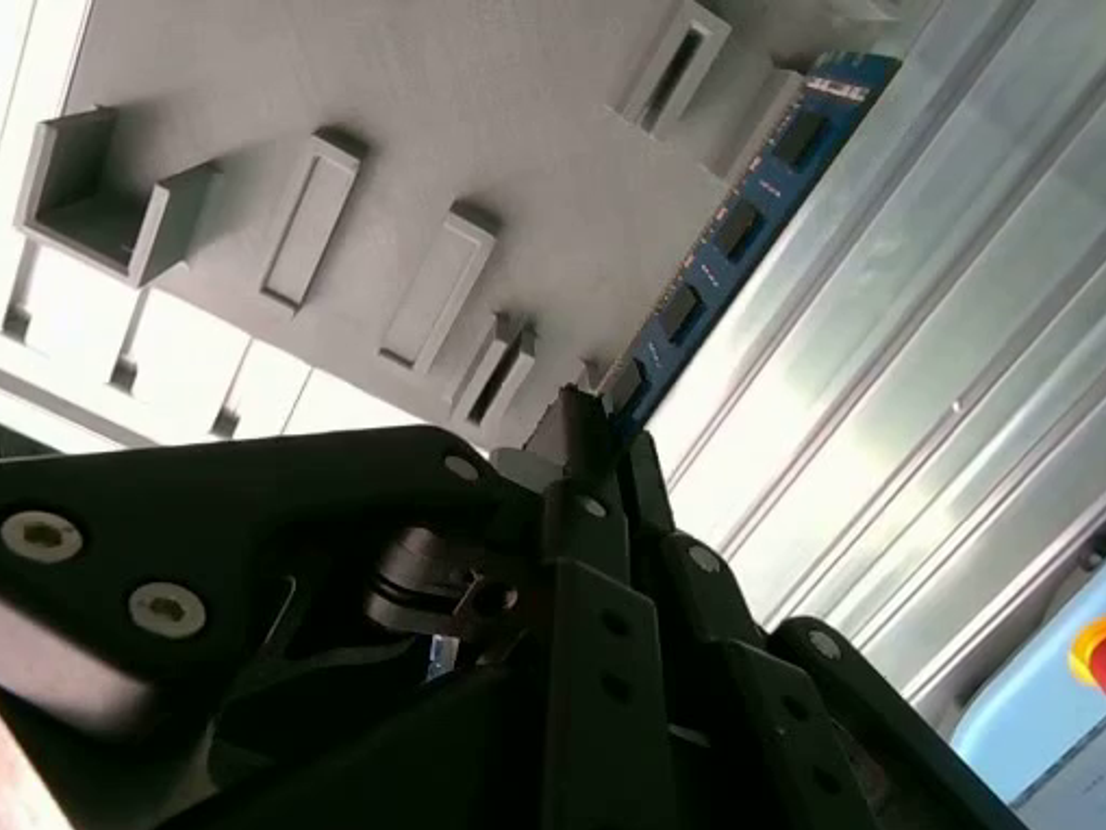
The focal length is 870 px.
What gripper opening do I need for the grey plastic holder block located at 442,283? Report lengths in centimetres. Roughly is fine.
2 cm
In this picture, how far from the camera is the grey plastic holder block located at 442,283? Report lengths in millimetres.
284 mm
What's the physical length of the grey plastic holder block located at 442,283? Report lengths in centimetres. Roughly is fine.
6 cm
